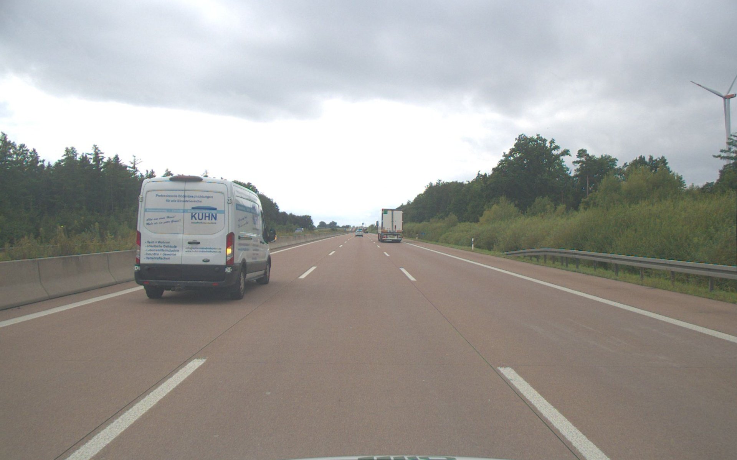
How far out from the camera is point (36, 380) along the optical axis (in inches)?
247

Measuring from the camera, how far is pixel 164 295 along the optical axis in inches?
393

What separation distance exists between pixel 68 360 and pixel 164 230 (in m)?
3.30

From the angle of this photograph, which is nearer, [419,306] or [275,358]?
[275,358]

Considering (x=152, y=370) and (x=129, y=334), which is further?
(x=129, y=334)

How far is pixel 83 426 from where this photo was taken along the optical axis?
4801 millimetres

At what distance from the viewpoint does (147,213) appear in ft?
32.9

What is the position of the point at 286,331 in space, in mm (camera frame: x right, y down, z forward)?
(-1337, 1520, 9365)

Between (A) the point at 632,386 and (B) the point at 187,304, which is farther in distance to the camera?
(B) the point at 187,304

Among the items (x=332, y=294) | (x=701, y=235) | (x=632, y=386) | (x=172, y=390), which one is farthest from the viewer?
(x=701, y=235)

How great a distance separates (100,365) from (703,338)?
8.24m

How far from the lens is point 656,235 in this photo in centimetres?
2596

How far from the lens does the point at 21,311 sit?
1138cm

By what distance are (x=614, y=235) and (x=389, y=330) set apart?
22.8m

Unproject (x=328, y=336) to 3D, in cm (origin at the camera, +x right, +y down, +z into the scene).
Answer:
(-67, 152, 896)

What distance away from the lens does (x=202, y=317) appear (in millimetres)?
10779

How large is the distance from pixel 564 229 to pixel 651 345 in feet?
93.9

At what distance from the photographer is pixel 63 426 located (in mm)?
4818

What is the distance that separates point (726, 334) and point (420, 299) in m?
6.18

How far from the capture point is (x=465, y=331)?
31.2 feet

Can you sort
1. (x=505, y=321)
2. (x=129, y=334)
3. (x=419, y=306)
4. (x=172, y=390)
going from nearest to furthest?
(x=172, y=390)
(x=129, y=334)
(x=505, y=321)
(x=419, y=306)

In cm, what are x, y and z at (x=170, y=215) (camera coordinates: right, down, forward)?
(-333, -17, 1009)

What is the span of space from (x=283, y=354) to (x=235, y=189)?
5869mm
